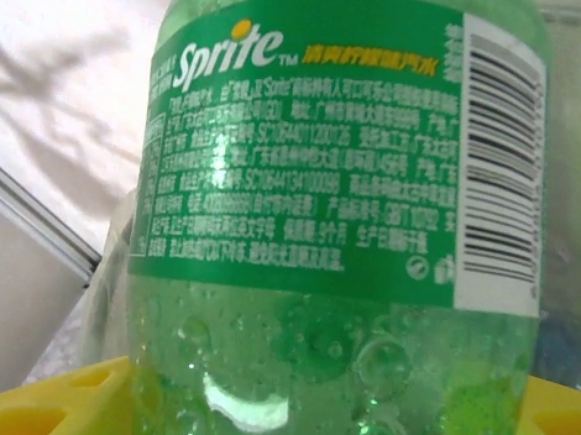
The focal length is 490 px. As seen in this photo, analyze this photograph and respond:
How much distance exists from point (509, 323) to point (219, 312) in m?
0.038

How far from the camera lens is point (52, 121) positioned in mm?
539

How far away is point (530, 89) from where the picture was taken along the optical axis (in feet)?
0.230

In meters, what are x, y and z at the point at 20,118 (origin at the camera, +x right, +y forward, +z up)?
(-0.315, 0.562, 0.116)

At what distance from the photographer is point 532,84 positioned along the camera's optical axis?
0.070 meters

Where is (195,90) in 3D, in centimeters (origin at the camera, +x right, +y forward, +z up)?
(-1.3, 6.7, 1.8)

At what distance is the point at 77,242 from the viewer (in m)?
0.807

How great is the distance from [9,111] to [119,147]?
0.486 ft

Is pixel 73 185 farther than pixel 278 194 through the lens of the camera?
Yes

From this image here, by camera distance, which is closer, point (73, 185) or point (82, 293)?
point (73, 185)

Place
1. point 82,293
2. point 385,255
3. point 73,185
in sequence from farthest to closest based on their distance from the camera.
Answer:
point 82,293 > point 73,185 > point 385,255

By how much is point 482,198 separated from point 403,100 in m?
0.017

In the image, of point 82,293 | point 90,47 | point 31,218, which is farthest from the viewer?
point 82,293

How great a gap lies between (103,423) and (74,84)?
1.519 feet

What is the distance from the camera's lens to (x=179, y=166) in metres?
0.068

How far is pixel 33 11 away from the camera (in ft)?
1.317

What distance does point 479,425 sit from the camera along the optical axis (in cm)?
6.2

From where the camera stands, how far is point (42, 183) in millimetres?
693

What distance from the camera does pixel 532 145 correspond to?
0.232 ft

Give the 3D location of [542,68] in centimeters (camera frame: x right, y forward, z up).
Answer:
(3.9, 7.3, 2.3)

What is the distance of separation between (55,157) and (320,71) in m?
0.631

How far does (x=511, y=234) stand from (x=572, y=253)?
0.918 feet

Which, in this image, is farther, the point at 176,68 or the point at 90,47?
the point at 90,47
